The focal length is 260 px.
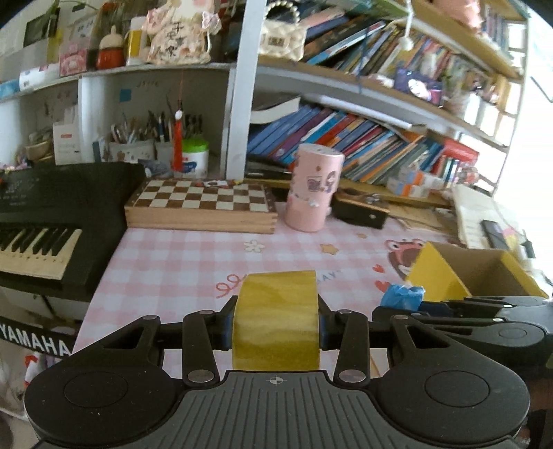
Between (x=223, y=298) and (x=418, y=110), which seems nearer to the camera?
(x=223, y=298)

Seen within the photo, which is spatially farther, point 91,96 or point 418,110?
point 418,110

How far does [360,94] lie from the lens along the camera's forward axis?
25.88 inches

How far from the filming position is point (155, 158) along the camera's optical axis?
66.9cm

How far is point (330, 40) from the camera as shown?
18.53 inches

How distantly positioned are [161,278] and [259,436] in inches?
13.93

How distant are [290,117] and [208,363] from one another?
2.064 feet

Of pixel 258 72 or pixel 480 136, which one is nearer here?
pixel 258 72

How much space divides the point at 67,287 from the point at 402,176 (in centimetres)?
84.7

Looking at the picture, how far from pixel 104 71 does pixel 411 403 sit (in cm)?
72.1

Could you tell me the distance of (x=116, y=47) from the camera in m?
0.39

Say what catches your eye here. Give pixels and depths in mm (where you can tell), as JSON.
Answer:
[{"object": "chessboard box", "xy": [202, 204], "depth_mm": 455}, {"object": "open yellow cardboard box", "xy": [439, 276], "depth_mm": 291}, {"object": "pink cylindrical container", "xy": [312, 186], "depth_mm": 468}, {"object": "pink checked desk mat", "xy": [180, 262], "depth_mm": 386}, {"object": "Yamaha keyboard", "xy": [52, 214]}]

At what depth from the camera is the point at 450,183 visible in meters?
0.74

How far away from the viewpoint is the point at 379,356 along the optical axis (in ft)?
0.96

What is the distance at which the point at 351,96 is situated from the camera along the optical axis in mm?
664

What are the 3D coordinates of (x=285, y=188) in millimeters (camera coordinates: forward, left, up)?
(622, -17, 122)

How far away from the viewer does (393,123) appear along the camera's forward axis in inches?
24.47

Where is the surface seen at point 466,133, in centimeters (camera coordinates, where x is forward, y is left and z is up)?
(82.1, -80.3, 44.7)
